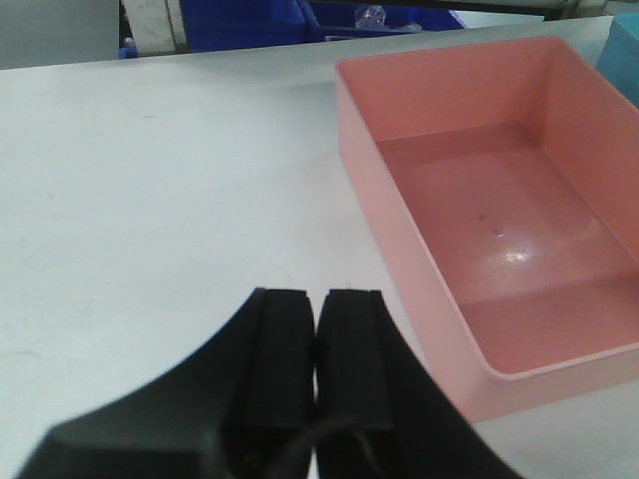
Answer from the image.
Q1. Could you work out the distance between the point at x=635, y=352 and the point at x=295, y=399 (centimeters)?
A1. 27.6 centimeters

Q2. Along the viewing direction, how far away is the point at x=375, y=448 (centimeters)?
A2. 6.8 centimeters

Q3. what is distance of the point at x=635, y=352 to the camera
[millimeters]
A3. 277 millimeters

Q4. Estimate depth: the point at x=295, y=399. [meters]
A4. 0.078 meters

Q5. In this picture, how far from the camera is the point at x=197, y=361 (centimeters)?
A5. 8.3 centimeters

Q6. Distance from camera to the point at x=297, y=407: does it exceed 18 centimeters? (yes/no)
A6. no

